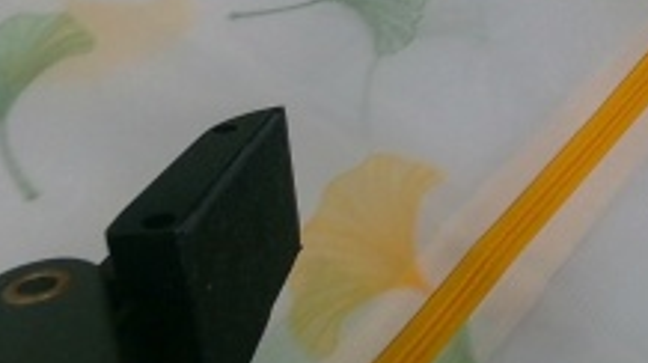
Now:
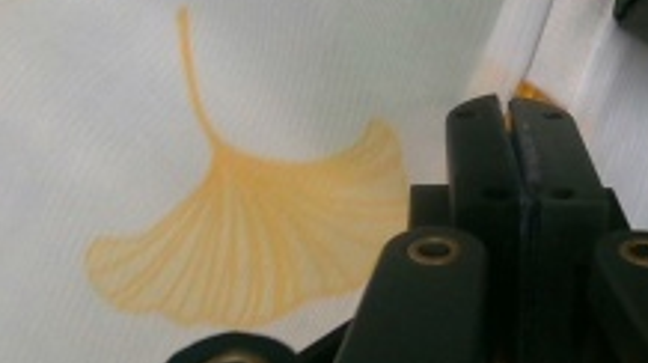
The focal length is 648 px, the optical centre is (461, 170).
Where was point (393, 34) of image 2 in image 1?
out of view
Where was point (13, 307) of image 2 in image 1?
out of view
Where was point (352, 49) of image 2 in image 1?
out of view
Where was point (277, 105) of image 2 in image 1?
out of view
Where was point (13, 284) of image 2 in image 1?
out of view
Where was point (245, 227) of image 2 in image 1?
out of view
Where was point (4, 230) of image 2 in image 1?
out of view
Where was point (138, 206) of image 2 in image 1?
out of view
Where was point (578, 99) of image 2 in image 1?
out of view
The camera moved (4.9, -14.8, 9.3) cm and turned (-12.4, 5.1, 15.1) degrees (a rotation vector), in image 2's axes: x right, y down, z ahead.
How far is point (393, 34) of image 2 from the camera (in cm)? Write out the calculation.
Same point in image 1: out of view, so can't triangulate
Depth: about 12.7 cm
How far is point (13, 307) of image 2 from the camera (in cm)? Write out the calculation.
Same point in image 1: out of view, so can't triangulate
Depth: about 10.9 cm
